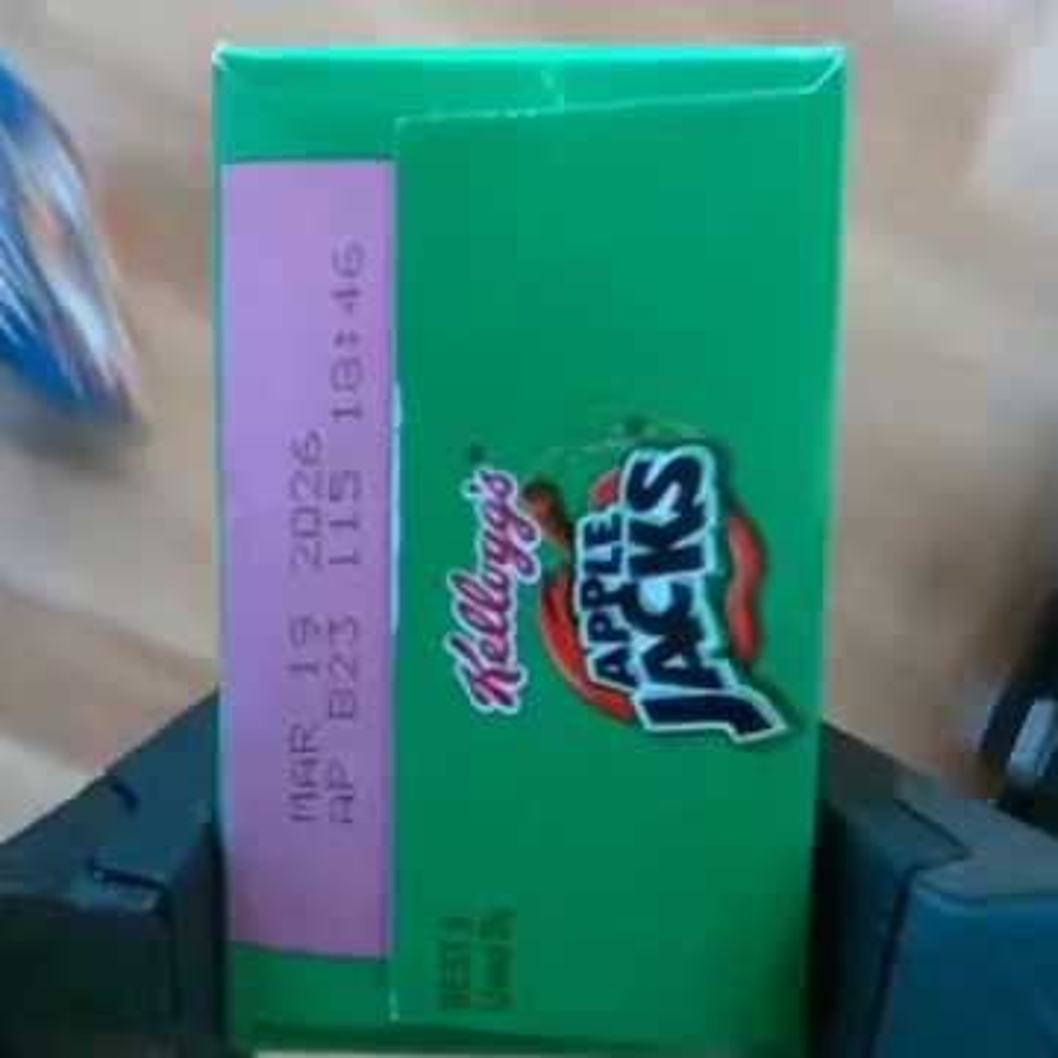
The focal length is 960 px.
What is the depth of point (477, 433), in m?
0.064
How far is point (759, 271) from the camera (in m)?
0.062
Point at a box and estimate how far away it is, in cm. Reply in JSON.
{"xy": [530, 251], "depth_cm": 6.3}
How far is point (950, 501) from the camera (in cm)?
25.6
